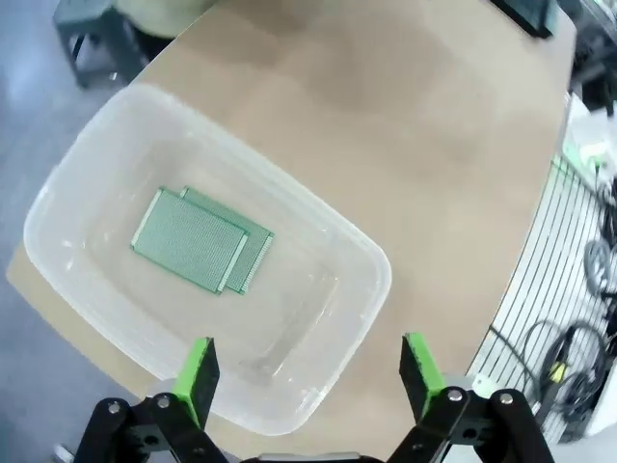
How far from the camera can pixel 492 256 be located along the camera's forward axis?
458mm

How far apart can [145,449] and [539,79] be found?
0.78 metres

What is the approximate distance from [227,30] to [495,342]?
0.70 meters

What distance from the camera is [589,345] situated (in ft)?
2.14

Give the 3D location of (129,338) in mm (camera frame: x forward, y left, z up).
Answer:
(278, 164, -94)

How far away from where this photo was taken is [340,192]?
422mm

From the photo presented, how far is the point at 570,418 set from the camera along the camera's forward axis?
2.009 feet

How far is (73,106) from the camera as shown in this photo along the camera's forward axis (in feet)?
3.88

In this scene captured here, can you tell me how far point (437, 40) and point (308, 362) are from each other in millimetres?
525

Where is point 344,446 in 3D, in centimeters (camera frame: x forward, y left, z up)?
(38.5, -4.4, -26.8)

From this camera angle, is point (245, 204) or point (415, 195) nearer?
point (245, 204)

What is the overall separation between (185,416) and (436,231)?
41.4 centimetres

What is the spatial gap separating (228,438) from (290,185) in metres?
0.30

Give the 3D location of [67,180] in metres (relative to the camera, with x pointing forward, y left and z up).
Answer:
(0.286, 0.242, 0.054)

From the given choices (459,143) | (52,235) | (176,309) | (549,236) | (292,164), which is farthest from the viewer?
(549,236)

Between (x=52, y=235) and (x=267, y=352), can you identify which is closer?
(x=52, y=235)

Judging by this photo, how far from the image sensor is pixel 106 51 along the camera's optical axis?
4.047 feet

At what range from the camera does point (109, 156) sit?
0.33m

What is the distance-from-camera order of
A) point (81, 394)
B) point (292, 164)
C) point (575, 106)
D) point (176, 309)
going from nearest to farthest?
point (176, 309) < point (292, 164) < point (575, 106) < point (81, 394)

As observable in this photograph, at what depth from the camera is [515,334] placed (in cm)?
60.2

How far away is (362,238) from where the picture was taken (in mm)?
315

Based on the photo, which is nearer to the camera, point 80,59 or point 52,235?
point 52,235

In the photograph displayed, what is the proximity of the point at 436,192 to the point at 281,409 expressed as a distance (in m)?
0.33
